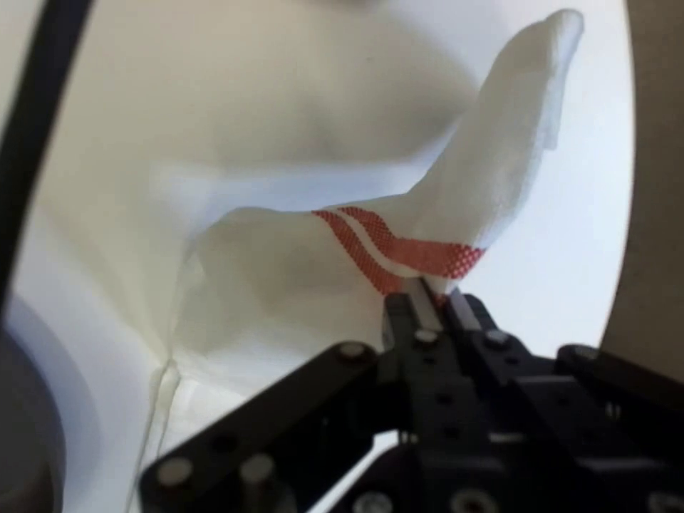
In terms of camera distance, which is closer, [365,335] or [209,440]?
[209,440]

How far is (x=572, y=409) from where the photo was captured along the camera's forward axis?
0.096 m

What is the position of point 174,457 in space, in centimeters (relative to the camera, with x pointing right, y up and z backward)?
(-2.9, -3.5, -9.0)

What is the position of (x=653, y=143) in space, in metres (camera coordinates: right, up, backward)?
(0.661, 0.240, -1.125)

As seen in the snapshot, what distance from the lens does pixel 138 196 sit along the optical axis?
1.055ft

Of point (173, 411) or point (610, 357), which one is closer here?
point (610, 357)

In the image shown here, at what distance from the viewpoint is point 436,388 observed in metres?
0.102

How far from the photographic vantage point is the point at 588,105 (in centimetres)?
30.1

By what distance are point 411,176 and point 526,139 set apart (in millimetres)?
150

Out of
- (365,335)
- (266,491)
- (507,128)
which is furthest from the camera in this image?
(365,335)

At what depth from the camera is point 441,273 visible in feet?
0.549

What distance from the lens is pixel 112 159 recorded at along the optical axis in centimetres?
31.2

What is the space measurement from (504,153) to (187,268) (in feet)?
0.744

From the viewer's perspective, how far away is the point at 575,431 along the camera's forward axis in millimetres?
91

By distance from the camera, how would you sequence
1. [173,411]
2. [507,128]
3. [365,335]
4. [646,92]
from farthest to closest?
[646,92] → [173,411] → [365,335] → [507,128]

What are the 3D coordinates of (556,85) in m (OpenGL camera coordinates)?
(0.067, 0.054, -0.165)

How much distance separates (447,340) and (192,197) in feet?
0.768

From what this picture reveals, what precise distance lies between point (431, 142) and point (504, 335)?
196 mm

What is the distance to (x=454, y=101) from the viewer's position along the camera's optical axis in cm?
29.8

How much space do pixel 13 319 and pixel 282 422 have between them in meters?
0.337

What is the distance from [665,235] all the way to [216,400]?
3.861ft

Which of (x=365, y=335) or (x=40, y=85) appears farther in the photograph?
(x=40, y=85)

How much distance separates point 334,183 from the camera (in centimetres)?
31.4
